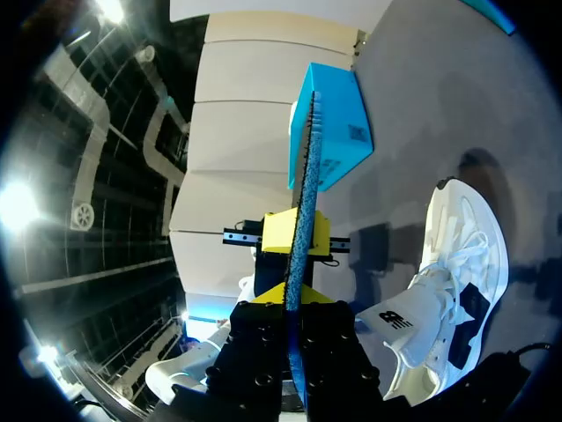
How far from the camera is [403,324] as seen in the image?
85 mm

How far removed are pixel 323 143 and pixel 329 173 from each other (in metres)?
0.165

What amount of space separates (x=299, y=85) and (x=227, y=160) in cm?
114.3

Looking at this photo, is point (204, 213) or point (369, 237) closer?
point (369, 237)

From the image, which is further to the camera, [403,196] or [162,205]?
[162,205]

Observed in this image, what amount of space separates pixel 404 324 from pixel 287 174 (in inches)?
76.31

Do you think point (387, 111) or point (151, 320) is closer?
point (387, 111)

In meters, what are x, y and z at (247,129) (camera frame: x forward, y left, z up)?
(1.815, 0.359, 0.868)

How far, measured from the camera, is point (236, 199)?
175.1 cm

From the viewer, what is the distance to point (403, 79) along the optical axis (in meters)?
0.233

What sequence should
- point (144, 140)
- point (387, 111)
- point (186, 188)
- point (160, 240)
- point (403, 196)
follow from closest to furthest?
point (403, 196), point (387, 111), point (186, 188), point (144, 140), point (160, 240)

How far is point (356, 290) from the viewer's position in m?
0.418

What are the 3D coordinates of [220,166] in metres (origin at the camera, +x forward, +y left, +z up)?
(1.886, 0.652, 0.483)

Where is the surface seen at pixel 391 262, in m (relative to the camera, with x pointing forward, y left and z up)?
(0.298, -0.209, -0.099)

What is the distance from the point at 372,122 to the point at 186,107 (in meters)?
6.166

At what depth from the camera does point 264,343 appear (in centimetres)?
6.3

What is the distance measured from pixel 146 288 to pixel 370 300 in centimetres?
611.8

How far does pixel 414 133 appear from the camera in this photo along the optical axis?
0.237 m

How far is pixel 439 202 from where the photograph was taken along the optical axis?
0.483 feet

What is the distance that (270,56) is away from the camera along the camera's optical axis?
1.466 metres

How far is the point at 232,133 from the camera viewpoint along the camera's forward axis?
1809mm

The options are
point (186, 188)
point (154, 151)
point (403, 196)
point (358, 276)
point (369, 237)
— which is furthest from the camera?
point (154, 151)

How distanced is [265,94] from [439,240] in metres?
2.079
